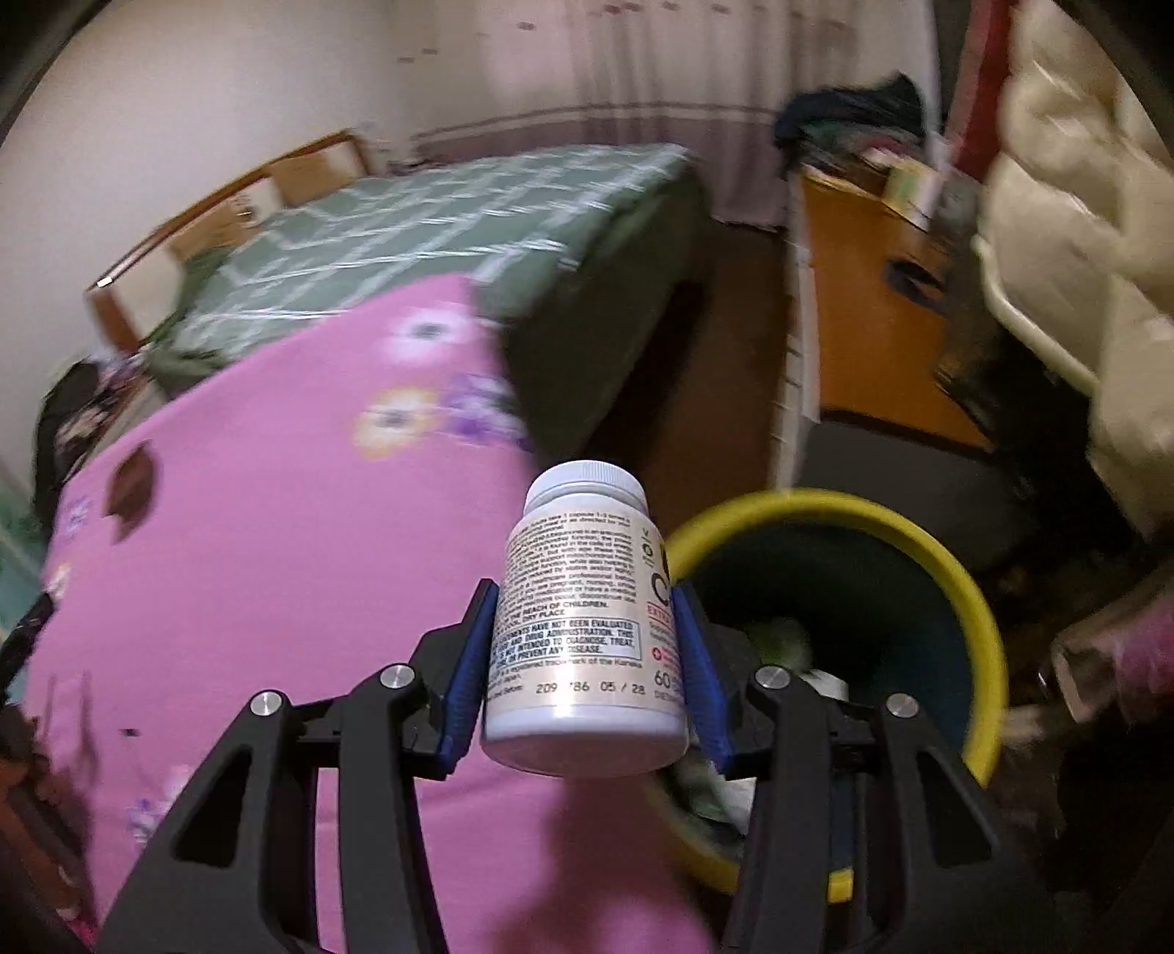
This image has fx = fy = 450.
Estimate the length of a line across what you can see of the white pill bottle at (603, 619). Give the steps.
Actual span: about 4.2 cm
Edge pixels: (495, 615), (674, 623)
Span in the image = sqrt((674 - 495)^2 + (623 - 615)^2) = 179 px
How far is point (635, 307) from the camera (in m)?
1.12
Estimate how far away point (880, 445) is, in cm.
47.1
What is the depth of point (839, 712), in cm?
6.7
